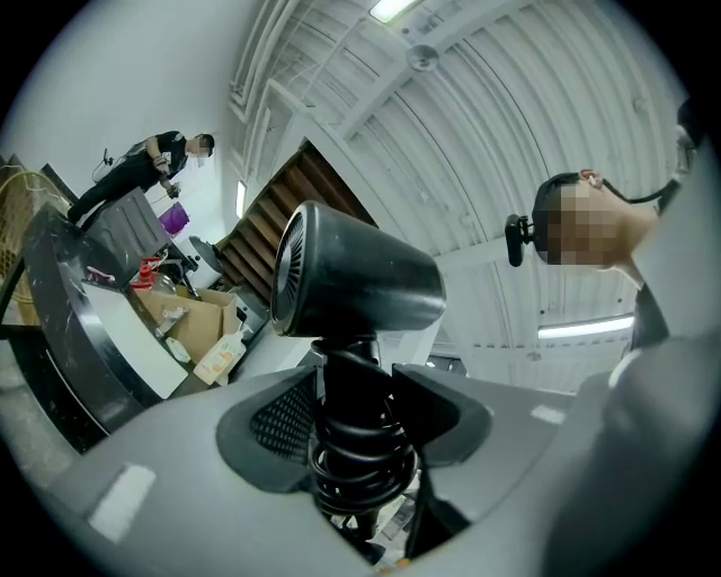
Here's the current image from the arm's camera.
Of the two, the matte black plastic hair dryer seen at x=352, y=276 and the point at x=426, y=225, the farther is the point at x=426, y=225.
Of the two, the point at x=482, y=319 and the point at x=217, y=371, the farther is the point at x=482, y=319.
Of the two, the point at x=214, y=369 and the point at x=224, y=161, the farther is the point at x=224, y=161.
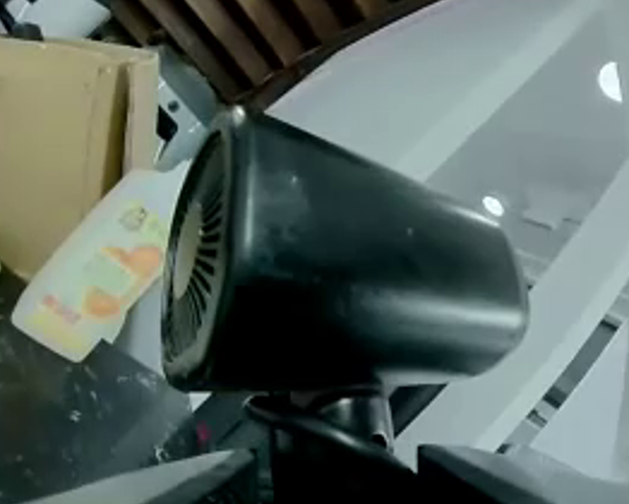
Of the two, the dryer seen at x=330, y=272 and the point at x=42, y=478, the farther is the point at x=42, y=478.
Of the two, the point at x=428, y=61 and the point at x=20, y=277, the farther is the point at x=428, y=61.
